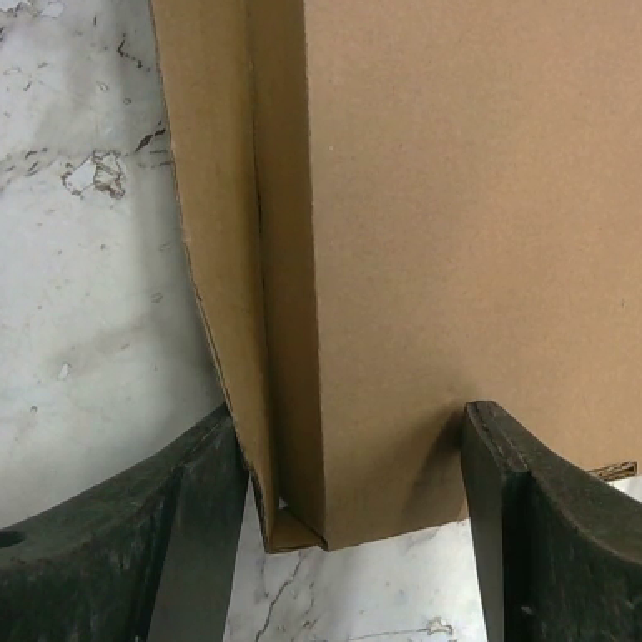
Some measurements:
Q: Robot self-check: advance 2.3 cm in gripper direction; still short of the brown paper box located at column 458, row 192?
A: yes
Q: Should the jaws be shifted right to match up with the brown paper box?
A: yes
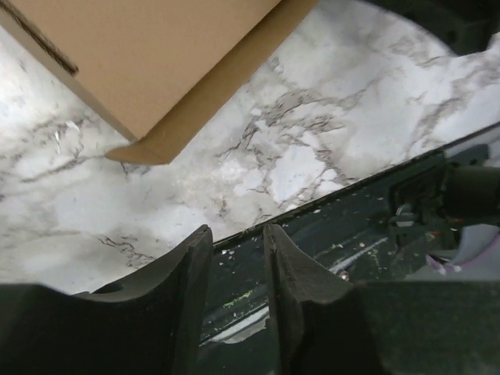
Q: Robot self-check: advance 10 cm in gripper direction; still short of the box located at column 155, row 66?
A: no
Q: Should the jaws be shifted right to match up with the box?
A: no
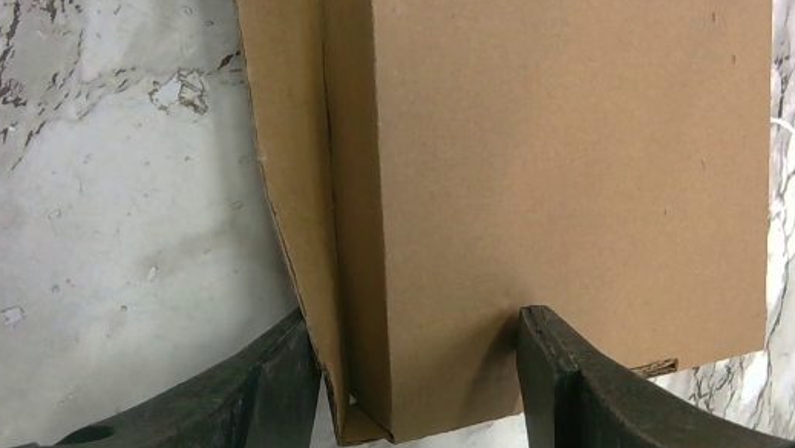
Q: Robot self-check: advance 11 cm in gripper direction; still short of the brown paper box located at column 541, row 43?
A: no
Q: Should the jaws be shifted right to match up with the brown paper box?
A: yes
